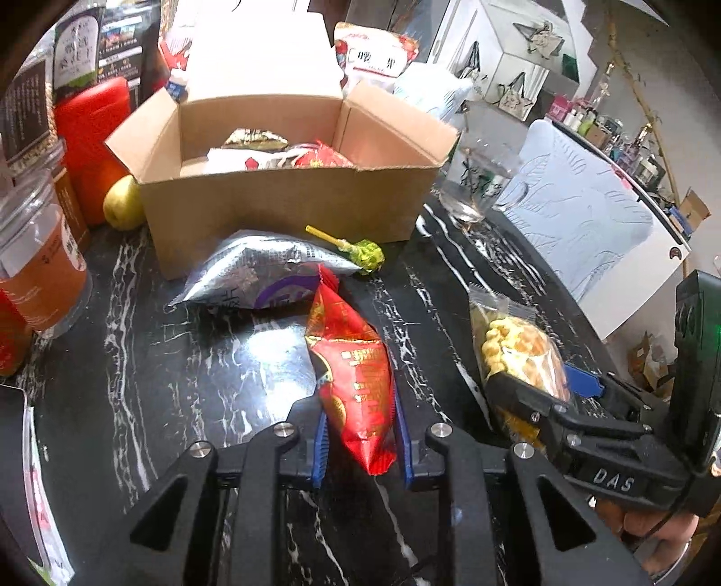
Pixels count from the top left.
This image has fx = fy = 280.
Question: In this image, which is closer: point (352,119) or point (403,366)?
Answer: Point (403,366), by the look of it.

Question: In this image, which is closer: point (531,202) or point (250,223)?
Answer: Point (250,223), by the look of it.

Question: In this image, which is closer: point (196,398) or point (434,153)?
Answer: Point (196,398), by the look of it.

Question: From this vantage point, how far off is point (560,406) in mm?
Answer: It's 98 mm away.

